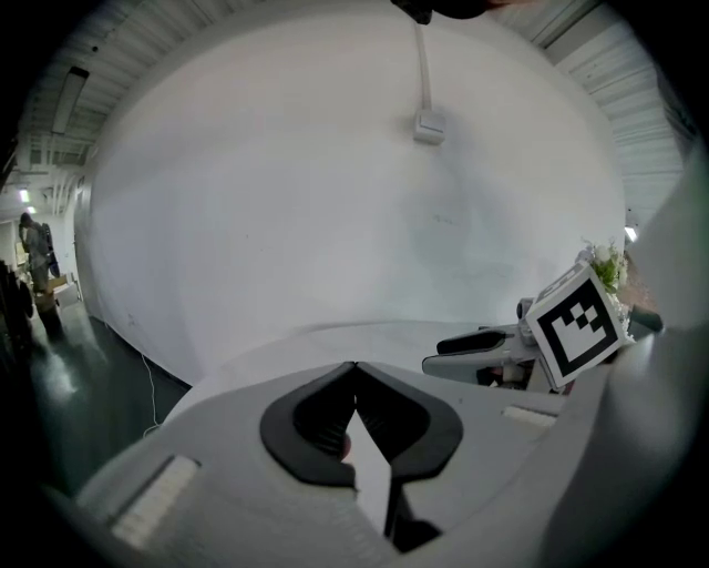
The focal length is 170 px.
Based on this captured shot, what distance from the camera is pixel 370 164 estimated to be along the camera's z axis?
1.344ft

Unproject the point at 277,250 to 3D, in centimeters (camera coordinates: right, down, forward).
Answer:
(-22.8, -9.8, 47.5)

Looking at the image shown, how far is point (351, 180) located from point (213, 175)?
0.495 metres

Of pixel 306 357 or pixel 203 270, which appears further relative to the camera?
pixel 203 270

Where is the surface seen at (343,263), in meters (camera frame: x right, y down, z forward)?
(-0.025, -0.055, 0.476)

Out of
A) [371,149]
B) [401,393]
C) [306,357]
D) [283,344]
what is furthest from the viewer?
[371,149]

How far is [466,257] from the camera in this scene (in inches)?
17.97

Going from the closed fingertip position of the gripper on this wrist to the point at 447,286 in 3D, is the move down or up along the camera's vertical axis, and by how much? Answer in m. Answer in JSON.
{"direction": "up", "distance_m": 0.040}

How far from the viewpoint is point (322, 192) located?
433 millimetres

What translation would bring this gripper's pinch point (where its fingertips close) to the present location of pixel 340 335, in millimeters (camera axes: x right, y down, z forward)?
(-38, 80, 296)

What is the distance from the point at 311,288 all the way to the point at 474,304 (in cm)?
53.9

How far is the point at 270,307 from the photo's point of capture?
20.42 inches

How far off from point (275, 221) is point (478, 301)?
0.700 m

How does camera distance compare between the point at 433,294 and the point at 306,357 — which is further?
the point at 433,294

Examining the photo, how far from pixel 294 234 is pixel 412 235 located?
0.343 metres

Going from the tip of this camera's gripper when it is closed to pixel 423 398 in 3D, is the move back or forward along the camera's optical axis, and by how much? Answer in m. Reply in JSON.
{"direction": "back", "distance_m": 0.049}

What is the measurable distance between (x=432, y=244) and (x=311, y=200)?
1.217 feet

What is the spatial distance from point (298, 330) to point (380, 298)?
0.288 meters

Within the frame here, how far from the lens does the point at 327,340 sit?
0.382 metres

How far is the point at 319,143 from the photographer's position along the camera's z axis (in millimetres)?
398

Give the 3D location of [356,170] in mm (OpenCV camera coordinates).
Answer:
(10, -314, 415)

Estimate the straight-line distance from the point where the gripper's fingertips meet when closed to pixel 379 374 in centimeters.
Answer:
2.4

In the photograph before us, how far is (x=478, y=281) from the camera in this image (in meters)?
0.471

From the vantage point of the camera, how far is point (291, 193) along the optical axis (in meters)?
0.436

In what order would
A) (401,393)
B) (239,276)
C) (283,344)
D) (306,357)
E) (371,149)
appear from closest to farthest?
(401,393) < (306,357) < (283,344) < (371,149) < (239,276)

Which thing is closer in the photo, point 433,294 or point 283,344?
point 283,344

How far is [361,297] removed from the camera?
0.496m
